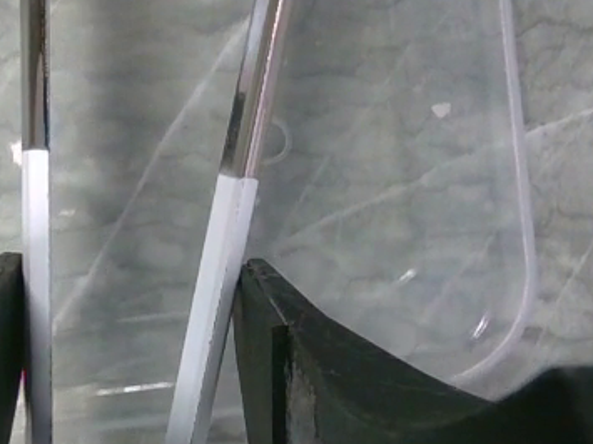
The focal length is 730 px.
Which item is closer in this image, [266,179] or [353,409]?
[353,409]

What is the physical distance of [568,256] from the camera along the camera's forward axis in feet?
0.61

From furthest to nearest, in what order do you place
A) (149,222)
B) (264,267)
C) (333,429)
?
(149,222) → (264,267) → (333,429)

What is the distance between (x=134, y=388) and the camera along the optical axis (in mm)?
174

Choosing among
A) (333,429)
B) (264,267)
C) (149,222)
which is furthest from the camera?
(149,222)

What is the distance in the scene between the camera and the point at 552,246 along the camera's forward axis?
0.18 metres

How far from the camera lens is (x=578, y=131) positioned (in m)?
0.18

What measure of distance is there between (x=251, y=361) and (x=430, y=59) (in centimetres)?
8.9

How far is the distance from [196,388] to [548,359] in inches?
3.38

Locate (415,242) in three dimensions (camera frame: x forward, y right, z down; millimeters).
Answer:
(179, 27, 5)

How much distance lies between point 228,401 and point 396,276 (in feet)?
0.17

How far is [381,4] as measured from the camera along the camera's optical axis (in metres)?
0.17

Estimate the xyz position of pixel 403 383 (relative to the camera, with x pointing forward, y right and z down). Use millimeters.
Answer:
(85, 11, 18)

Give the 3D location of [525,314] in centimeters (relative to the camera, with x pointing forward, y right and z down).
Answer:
(18.5, 5.3, 2.2)

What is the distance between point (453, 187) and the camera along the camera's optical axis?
0.18 metres

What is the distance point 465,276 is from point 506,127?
36 millimetres

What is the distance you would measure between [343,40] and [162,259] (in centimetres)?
6.6

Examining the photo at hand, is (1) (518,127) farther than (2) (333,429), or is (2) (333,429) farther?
(1) (518,127)

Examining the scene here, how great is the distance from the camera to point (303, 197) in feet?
0.57

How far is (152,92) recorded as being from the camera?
16.6cm

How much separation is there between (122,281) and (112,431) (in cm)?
3.7

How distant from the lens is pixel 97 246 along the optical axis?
0.17 metres

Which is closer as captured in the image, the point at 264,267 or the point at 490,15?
the point at 264,267
